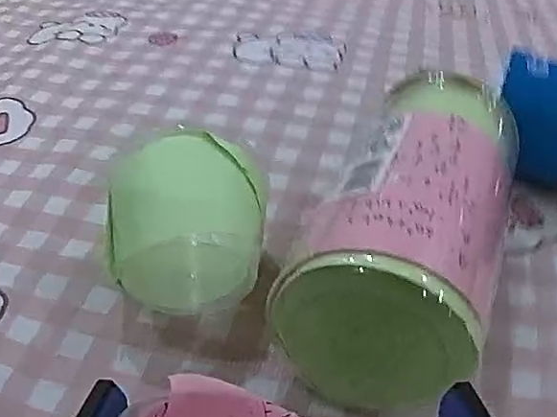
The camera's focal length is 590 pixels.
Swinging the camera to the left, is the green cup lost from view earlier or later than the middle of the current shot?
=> Later.
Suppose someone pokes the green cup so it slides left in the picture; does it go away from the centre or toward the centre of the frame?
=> Away from the centre.
